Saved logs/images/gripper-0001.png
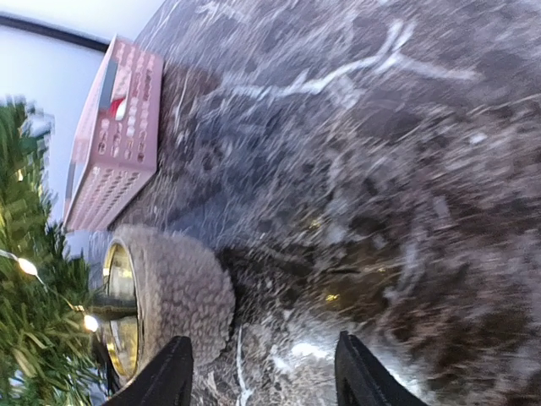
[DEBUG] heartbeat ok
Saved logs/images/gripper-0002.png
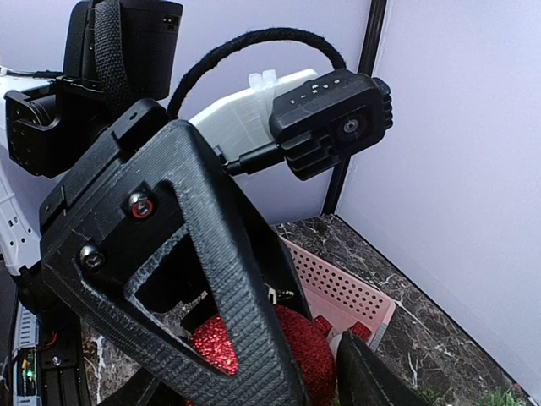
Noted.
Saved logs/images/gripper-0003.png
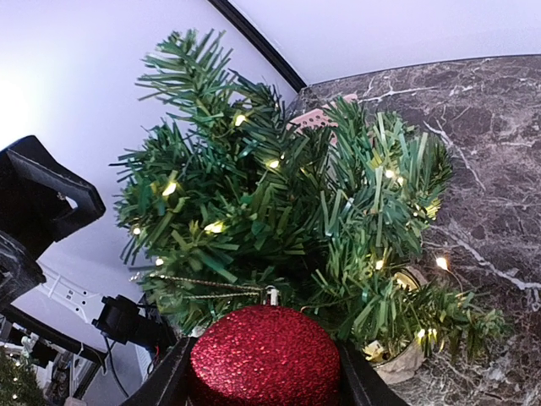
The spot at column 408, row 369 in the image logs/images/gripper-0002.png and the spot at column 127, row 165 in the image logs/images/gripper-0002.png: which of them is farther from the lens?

The spot at column 408, row 369 in the image logs/images/gripper-0002.png

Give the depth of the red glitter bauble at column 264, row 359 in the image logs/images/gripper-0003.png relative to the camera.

6.6 centimeters

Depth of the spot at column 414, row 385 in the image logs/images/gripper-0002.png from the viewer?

39.3 centimeters

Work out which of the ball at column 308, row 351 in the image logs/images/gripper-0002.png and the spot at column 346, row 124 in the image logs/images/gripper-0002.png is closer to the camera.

The ball at column 308, row 351 in the image logs/images/gripper-0002.png

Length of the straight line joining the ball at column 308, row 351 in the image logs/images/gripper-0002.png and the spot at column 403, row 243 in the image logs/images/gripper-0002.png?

70.0 centimeters

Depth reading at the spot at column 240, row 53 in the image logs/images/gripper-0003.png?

75.2 centimeters

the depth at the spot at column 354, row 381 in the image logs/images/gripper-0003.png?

6.4 centimeters

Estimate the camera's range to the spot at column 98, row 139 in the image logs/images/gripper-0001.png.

26.3 centimeters

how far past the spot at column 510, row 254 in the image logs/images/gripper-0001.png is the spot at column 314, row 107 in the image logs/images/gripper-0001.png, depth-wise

7.8 centimeters

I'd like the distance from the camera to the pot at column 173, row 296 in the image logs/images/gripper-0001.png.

14.3 centimeters

